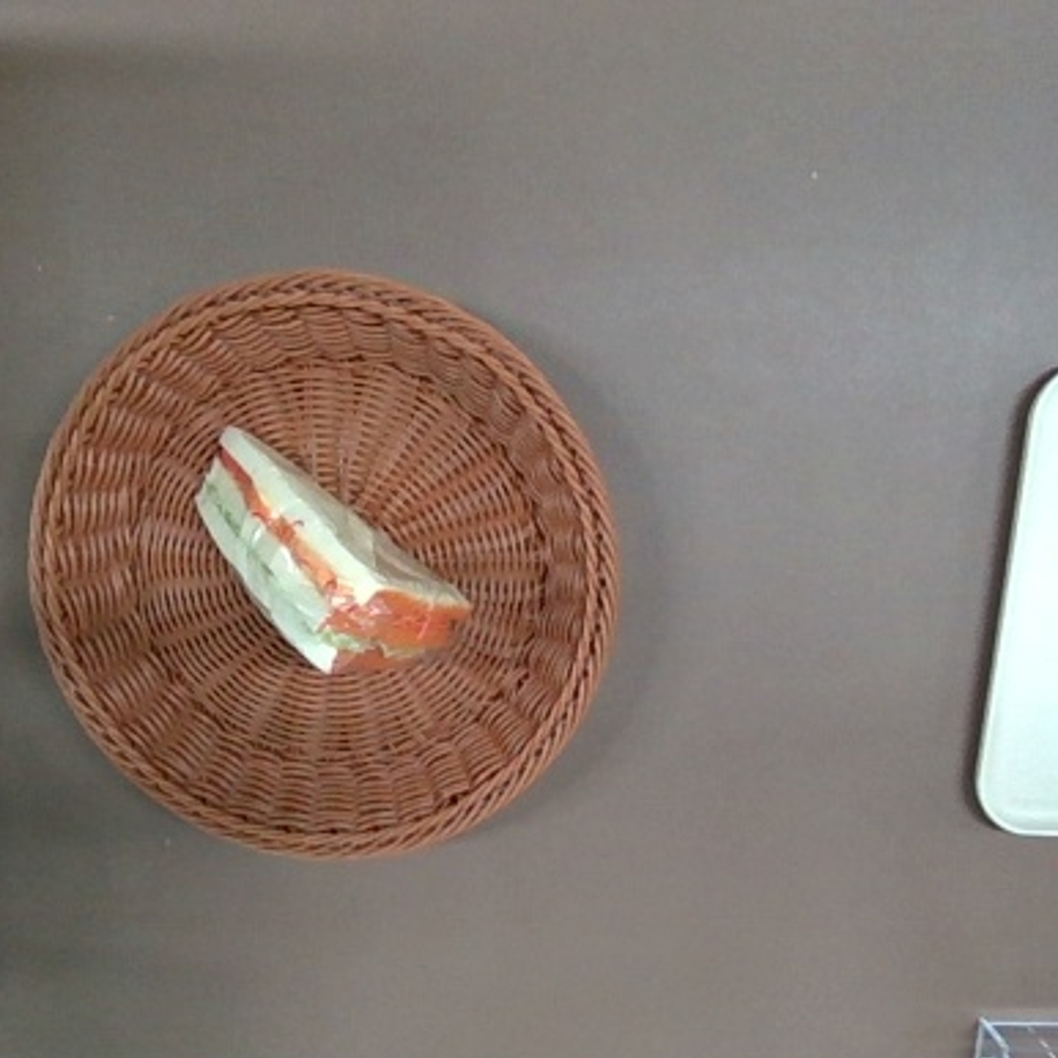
- If the arm's fingers were set just wide enough for the round reddish-brown wicker basket at pixel [100, 631], would they be too wide for the sandwich at pixel [330, 557]?
- yes
- Is a small rightward camera yaw a good way to centre the sandwich at pixel [330, 557]?
- no
- Would you advise leaving a smaller empty area for the round reddish-brown wicker basket at pixel [100, 631] than for the sandwich at pixel [330, 557] on a desk?
- no
